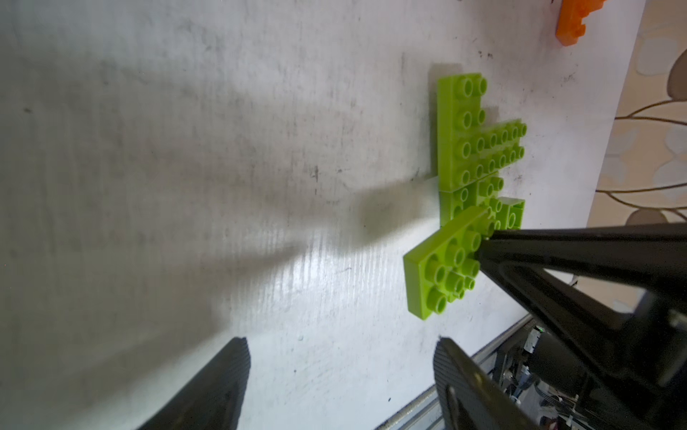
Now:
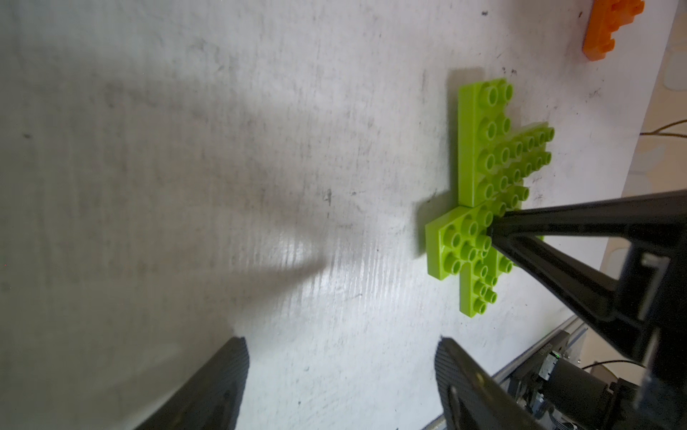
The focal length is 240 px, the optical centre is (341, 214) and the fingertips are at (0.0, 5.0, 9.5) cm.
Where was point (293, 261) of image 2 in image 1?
[284, 235]
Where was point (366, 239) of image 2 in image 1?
[353, 215]
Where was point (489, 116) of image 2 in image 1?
[465, 106]
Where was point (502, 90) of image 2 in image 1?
[477, 83]
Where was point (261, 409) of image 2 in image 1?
[259, 376]
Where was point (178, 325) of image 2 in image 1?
[177, 294]
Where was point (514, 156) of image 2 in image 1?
[489, 147]
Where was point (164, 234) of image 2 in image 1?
[160, 207]
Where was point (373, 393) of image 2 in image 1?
[365, 363]
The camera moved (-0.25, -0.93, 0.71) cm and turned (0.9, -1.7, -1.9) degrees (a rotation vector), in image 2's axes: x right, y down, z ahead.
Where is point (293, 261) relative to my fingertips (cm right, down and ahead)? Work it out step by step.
Match in image 1: (284, 235)
Lens distortion: small
Corrected for the turn = (284, 235) rotated by (-0.9, 1.7, 1.9) degrees = (291, 237)
Parallax in y = 237 − 261 = -24 px
Pixels from centre = 237 − 214 = 23 px
Depth = (focal length × move down − pixels from centre × move ahead) / parallax = (240 × (-0.93) − 23 × 0.71) / (-24) = (-223.2 − 16.33) / (-24) = -239.53 / (-24) = 10.0 cm
Right of the camera ≈ -2.0 cm
Down from the camera ≈ 1.8 cm
From the fingertips = (right, down, depth) − fingertips = (-2.0, 1.8, 10.0) − (0.0, 5.0, 9.5) = (-2.0, -3.2, 0.5) cm
Between the fingers? no
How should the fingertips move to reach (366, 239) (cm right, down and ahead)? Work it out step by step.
Match in image 1: (353, 215)
Lens distortion: small, but non-square pixels can throw off triangulation
Depth ≈ 12.6 cm
Right of the camera = (x − centre x) × depth / focal length = (366 − 341) × 12.6 / 240 = 1.3 cm
Down from the camera = (y − centre y) × depth / focal length = (239 − 214) × 12.6 / 240 = 1.3 cm
From the fingertips = (right, down, depth) − fingertips = (1.3, 1.3, 12.6) − (0.0, 5.0, 9.5) = (1.3, -3.7, 3.1) cm
Between the fingers? no
